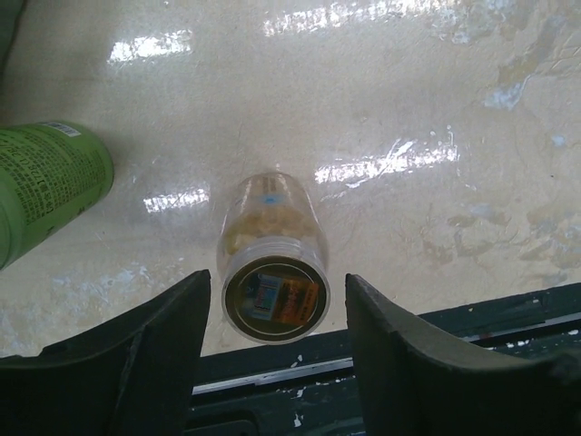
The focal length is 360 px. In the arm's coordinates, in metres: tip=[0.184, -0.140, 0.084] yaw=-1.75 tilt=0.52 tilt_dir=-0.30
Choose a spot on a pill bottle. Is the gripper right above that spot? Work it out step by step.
Pill bottle: pixel (270, 241)
Going straight down, the gripper lands at: (276, 279)
Offset right in the image: about -0.002 m
Offset up in the image: about 0.021 m
Image right, in the arm's axes = (cos(yaw), sin(yaw)) = (cos(-1.75), sin(-1.75)) = (-0.178, -0.984)
Image up, in the arm's axes = (-sin(yaw), cos(yaw)) = (0.984, -0.178)
Move = offset right * image right + offset up * image up = -0.002 * (-0.178, -0.984) + 0.021 * (0.984, -0.178) = (0.021, -0.002) m
Goal = tip + move = (0.184, -0.140) + (0.021, -0.002) = (0.205, -0.142) m
Distance to move = sqrt(0.021^2 + (-0.002)^2) = 0.021 m
Lined up (within 0.02 m)? 0.021 >= 0.02, so no
